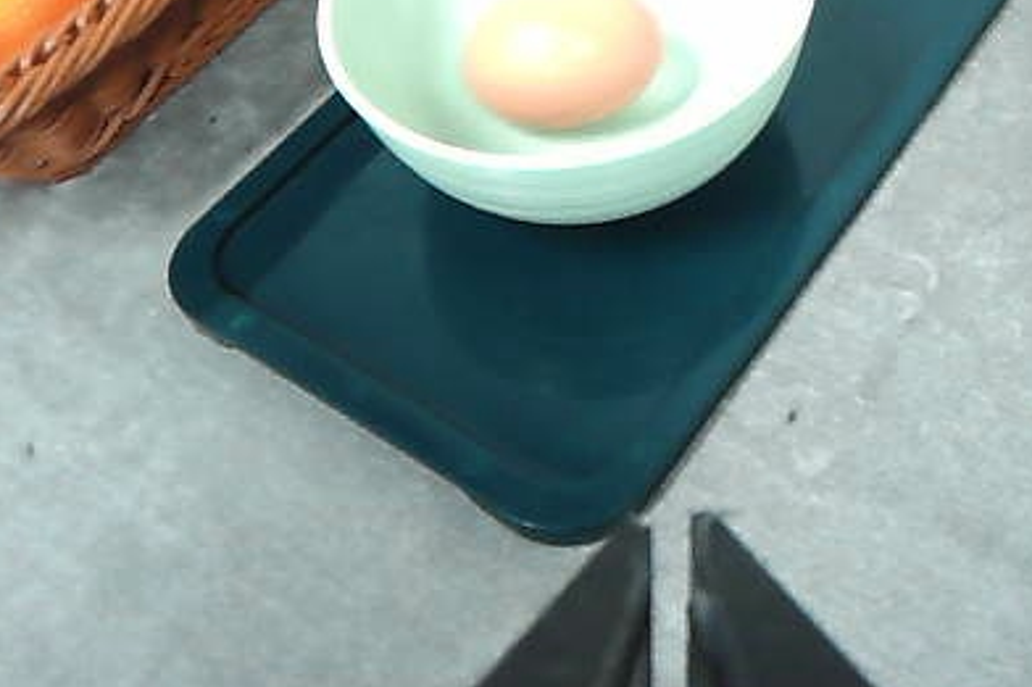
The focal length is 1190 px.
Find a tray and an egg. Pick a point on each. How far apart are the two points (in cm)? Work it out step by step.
Tray: at (548, 364), depth: about 32.1 cm
Egg: at (559, 51), depth: about 33.9 cm
Offset in the image plane: about 8.8 cm
Depth offset = 33.9 - 32.1 = 1.8 cm
Straight-line distance = sqrt(offset in the image plane^2 + depth offset^2) = sqrt(8.8^2 + 1.8^2) = 9.0 cm
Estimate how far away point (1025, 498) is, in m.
0.292
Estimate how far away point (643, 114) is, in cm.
36.3
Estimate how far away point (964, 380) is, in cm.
31.2
